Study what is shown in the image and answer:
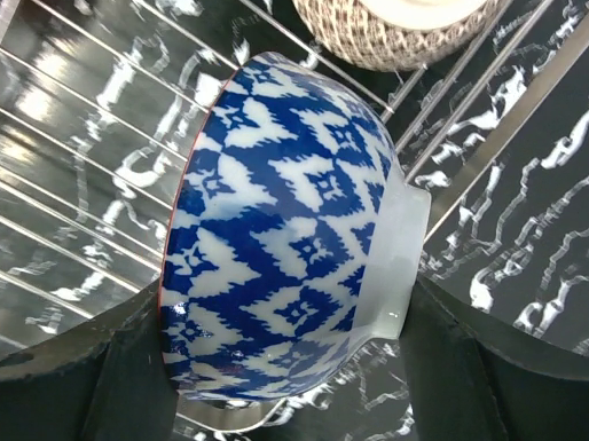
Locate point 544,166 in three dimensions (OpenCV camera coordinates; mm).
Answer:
(170, -37, 300)

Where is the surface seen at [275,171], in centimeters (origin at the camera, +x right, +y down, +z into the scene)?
(-0.4, -1.1, 10.3)

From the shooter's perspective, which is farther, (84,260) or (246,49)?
(84,260)

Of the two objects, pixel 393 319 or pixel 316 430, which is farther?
pixel 316 430

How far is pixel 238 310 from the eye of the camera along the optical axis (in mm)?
103

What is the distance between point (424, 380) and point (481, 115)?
222mm

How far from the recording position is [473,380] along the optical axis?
8.0 centimetres

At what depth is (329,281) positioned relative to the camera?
10.6 centimetres

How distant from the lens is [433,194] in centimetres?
30.4

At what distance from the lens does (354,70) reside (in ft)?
0.88

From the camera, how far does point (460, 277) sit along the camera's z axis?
330mm

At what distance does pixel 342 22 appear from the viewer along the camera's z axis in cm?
20.2

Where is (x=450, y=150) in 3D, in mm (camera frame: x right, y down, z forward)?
(102, -46, 292)

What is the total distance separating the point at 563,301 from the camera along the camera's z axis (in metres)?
0.34

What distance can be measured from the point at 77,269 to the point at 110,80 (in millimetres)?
131

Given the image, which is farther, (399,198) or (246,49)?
(246,49)

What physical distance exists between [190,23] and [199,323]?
205 millimetres

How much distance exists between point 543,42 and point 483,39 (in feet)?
0.13

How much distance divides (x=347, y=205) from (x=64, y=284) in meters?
0.27

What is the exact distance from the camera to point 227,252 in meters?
0.10

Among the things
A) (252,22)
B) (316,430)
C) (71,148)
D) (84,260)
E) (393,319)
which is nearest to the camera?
(393,319)

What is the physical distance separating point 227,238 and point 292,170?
0.071 ft

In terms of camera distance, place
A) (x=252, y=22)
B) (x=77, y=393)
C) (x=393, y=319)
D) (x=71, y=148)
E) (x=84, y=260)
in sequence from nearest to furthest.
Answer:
(x=77, y=393) < (x=393, y=319) < (x=252, y=22) < (x=71, y=148) < (x=84, y=260)
